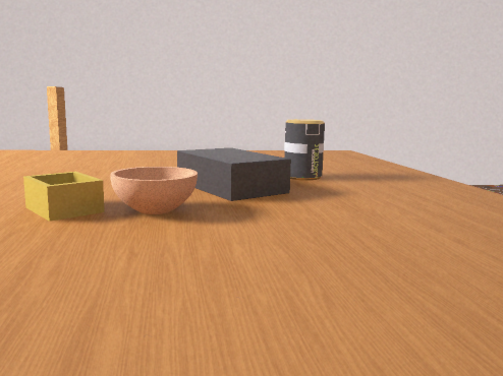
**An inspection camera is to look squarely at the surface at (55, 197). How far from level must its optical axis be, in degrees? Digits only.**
0

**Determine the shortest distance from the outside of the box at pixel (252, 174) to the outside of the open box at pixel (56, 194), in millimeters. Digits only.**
172

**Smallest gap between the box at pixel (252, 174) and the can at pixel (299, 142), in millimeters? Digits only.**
82

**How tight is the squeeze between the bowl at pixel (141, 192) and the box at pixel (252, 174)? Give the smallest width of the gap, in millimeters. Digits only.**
59

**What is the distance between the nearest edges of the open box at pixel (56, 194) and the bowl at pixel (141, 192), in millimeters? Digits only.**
10

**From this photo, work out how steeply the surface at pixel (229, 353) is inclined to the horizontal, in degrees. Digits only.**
0

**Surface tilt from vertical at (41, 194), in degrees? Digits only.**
0

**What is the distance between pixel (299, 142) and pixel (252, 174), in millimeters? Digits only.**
186

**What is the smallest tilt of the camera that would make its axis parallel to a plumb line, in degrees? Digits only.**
79

